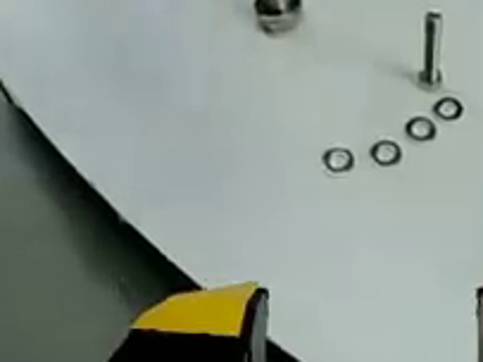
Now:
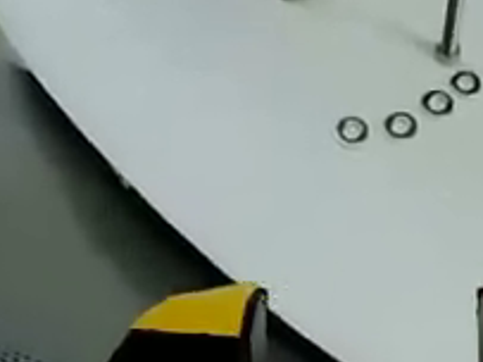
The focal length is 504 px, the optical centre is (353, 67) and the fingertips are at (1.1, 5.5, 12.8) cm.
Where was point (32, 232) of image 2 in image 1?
[27, 261]
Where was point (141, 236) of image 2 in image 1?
[134, 265]
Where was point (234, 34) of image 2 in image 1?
[217, 71]
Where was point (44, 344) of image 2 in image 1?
out of view
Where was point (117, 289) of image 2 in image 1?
[112, 313]
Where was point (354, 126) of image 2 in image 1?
[339, 156]
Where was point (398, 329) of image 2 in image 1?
[392, 351]
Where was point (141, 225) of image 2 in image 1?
[134, 254]
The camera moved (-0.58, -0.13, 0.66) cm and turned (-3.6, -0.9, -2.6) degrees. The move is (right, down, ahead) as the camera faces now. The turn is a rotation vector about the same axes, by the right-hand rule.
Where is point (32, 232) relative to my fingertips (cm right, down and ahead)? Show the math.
Match in image 1: (27, 261)
Lens distortion: too large to triangulate
Depth ≈ 26.7 cm
Right of the camera ≈ -21.0 cm
Down from the camera ≈ 10.8 cm
Offset = (right, down, depth) − fingertips = (-21.0, 10.8, 26.7) − (1.1, 5.5, 12.8) = (-22.1, 5.3, 13.9) cm
Is that point where the fingertips would close? no
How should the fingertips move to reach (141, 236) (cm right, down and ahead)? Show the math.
Match in image 1: (134, 265)
Lens distortion: too large to triangulate
Depth ≈ 26.7 cm
Right of the camera ≈ -12.5 cm
Down from the camera ≈ 10.0 cm
Offset = (right, down, depth) − fingertips = (-12.5, 10.0, 26.7) − (1.1, 5.5, 12.8) = (-13.6, 4.5, 13.9) cm
Is that point where the fingertips would close? no
